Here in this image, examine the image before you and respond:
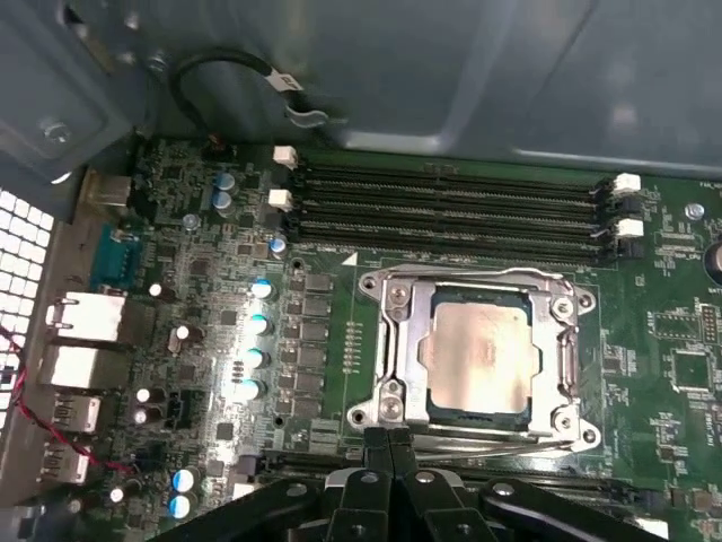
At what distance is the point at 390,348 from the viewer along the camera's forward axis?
0.18 metres

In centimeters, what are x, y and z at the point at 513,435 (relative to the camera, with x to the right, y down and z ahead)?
(6.2, 6.3, 17.7)

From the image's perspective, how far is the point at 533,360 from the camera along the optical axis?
181 mm

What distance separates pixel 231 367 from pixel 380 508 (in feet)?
0.35

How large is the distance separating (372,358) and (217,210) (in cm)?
9.6

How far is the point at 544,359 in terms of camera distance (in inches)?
7.12

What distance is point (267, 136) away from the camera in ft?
0.68

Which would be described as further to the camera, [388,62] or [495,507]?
[388,62]

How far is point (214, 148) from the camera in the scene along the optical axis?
0.20 metres

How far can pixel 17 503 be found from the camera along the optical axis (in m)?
0.15

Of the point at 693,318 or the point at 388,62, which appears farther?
the point at 693,318

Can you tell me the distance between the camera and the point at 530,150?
201mm

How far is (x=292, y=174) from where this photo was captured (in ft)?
0.63

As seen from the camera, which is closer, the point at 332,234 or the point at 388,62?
the point at 388,62

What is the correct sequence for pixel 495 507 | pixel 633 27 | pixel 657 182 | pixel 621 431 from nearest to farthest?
pixel 495 507
pixel 633 27
pixel 621 431
pixel 657 182

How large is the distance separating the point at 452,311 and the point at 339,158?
87mm

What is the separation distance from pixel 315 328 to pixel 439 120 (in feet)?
0.33

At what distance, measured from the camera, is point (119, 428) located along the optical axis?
18.0 centimetres

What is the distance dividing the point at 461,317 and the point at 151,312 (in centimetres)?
12.9

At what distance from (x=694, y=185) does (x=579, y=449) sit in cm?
13.4

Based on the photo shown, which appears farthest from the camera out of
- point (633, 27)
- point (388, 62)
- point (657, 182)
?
point (657, 182)

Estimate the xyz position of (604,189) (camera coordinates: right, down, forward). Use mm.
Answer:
(107, -38, 194)

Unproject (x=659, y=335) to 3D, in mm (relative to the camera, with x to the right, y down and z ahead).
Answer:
(130, 26, 191)
